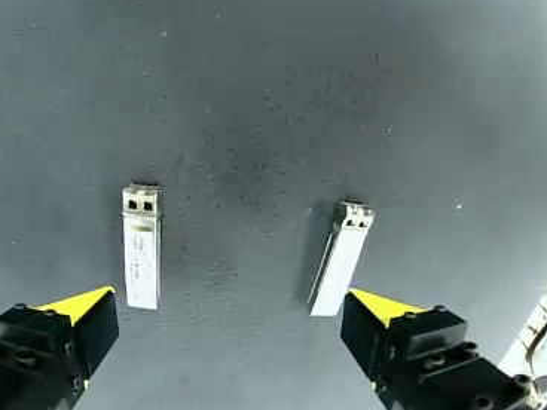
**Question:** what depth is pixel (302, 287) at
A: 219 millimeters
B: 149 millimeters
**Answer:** B

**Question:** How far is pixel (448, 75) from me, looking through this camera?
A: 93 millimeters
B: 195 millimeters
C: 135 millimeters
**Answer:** C

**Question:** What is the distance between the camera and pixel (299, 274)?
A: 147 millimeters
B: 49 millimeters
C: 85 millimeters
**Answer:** A

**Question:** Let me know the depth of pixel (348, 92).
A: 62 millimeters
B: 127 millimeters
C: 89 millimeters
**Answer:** B

